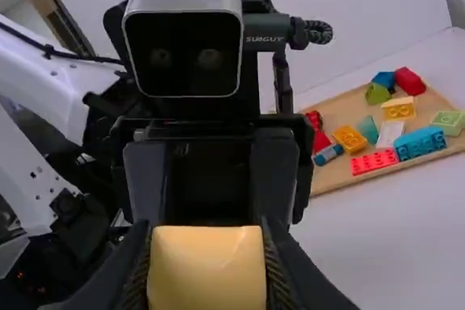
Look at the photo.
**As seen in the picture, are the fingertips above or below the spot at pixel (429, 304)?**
Above.

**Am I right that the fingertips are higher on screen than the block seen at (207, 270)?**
Yes.

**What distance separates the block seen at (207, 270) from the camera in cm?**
8.4cm.

